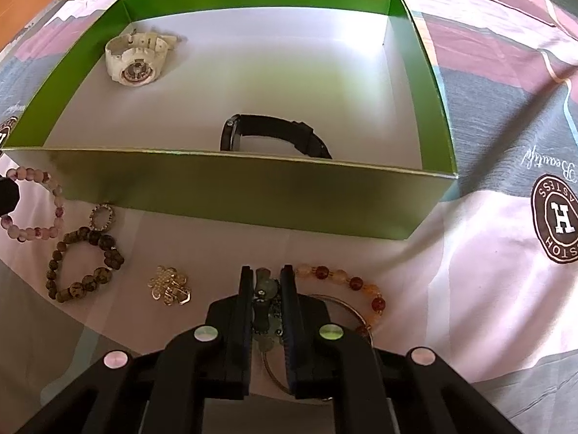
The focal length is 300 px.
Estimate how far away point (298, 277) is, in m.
0.166
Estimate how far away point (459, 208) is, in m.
0.162
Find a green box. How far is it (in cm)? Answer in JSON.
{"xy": [224, 194], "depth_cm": 15.1}
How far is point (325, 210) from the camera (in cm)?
14.9
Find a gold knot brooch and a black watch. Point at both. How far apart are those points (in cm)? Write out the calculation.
Gold knot brooch: pixel (169, 288), depth ~ 16.0 cm
Black watch: pixel (273, 131), depth ~ 19.9 cm
Difference across the image ~ 11.5 cm
Depth difference = 19.9 - 16.0 = 3.9 cm
Total distance = sqrt(difference across the image**2 + depth difference**2) = sqrt(11.5**2 + 3.9**2) = 12.1 cm
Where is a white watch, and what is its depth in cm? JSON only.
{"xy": [132, 62], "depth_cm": 22.8}
